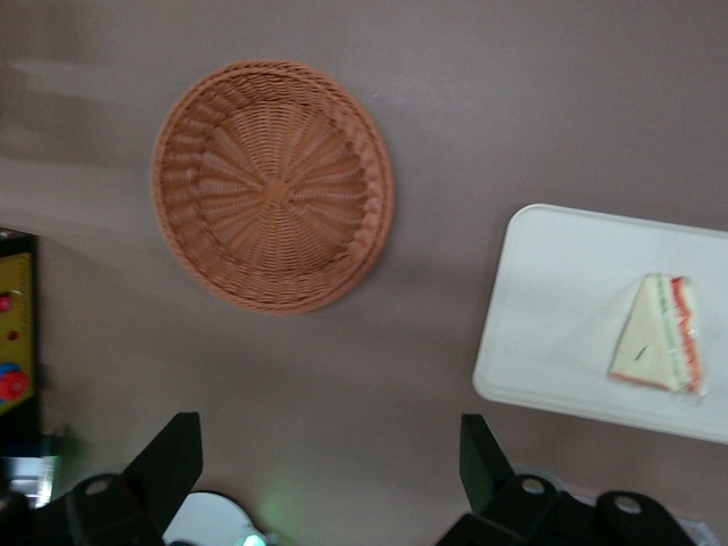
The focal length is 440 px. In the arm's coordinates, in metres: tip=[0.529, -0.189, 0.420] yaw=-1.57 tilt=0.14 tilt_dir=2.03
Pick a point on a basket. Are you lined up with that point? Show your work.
Basket: pixel (271, 176)
Where the gripper would land: (396, 246)
Offset right in the picture ≈ -0.154 m
Offset up in the picture ≈ 0.089 m
Picture right, in the arm's axes = (cos(yaw), sin(yaw)) = (cos(-1.57), sin(-1.57)) = (0.001, -1.000)
Picture up, in the arm's axes = (-sin(yaw), cos(yaw)) = (1.000, 0.001)
Move = offset right · picture right + offset up · picture up = -0.154 · (0.001, -1.000) + 0.089 · (1.000, 0.001) = (0.089, 0.154) m
Target = tip + move = (0.529, -0.189) + (0.089, 0.154) = (0.618, -0.035) m
Distance to move = √(0.089² + 0.154²) = 0.178 m
Lined up (within 0.02 m)? 0.178 ≥ 0.02, so no
